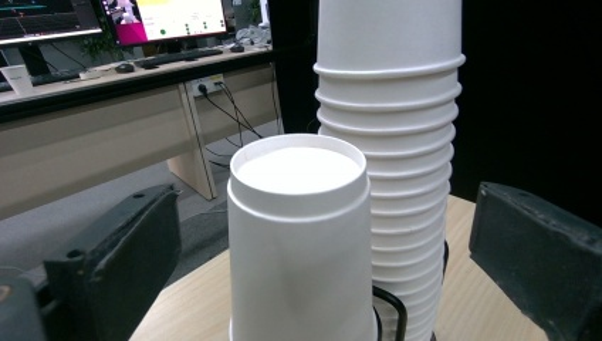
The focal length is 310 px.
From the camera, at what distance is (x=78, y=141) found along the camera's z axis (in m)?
1.28

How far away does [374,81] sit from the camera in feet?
0.53

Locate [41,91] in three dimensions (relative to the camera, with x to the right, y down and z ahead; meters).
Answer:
(-0.948, -0.289, 1.118)

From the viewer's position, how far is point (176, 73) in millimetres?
966

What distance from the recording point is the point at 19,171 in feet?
3.88

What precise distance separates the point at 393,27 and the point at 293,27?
134.6 centimetres

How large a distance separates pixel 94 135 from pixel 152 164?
0.922 ft

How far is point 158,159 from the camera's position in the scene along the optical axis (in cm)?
153.0

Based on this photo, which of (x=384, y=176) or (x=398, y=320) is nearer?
(x=384, y=176)

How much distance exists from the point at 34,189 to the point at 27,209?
0.09m

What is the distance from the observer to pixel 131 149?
4.679 ft

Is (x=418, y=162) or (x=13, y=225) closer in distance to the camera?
(x=418, y=162)

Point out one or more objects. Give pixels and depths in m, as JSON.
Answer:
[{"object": "top cup", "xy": [298, 235], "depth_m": 0.114}]

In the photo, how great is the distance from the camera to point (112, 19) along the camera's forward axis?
152.9 centimetres

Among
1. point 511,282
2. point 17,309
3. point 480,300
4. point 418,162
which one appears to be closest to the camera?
point 17,309

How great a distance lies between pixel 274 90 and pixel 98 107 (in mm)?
918

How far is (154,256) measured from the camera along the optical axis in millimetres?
77

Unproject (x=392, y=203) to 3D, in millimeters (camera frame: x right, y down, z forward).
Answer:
(56, 20, 189)
